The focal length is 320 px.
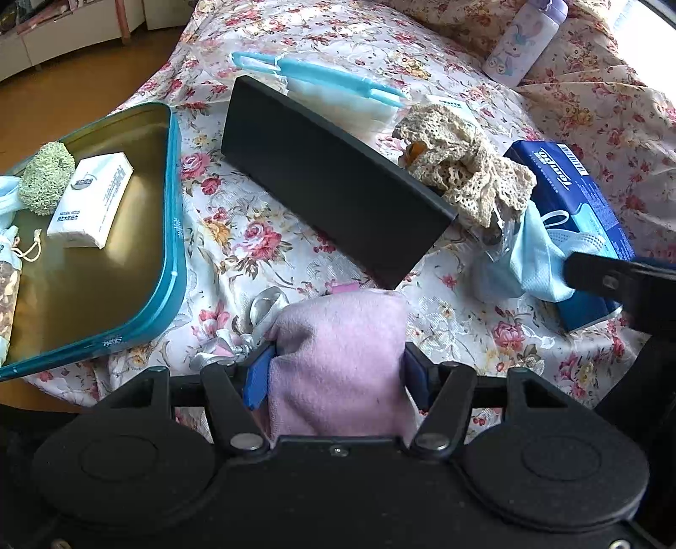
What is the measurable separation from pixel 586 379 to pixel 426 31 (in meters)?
0.573

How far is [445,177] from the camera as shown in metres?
0.176

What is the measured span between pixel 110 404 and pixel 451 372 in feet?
0.342

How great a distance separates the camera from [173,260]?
0.499ft

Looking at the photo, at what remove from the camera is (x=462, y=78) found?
33.1 centimetres

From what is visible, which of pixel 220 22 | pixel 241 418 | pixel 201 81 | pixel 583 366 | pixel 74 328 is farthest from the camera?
pixel 220 22

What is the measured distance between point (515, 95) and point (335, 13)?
11.58 inches

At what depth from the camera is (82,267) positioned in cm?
16.9

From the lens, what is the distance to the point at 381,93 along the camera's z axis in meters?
0.185

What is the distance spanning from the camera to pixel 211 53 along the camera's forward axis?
0.924 feet

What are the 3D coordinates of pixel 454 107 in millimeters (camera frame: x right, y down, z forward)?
(103, -154, 245)

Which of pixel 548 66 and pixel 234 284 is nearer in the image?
pixel 234 284

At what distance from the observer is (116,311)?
16.2 centimetres

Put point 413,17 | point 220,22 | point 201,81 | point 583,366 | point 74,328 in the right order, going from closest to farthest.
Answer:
point 74,328 → point 583,366 → point 201,81 → point 220,22 → point 413,17

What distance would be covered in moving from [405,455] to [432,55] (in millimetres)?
475

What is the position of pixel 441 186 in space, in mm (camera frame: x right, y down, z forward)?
(58, -53, 173)

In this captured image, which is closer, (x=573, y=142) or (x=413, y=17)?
(x=573, y=142)

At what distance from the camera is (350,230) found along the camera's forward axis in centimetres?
18.3

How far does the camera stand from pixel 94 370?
0.572ft

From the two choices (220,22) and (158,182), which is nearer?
(158,182)

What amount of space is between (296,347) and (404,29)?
51.1 centimetres

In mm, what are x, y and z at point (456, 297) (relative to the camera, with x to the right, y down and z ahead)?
(76, 14, 198)

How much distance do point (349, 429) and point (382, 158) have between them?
0.426 ft
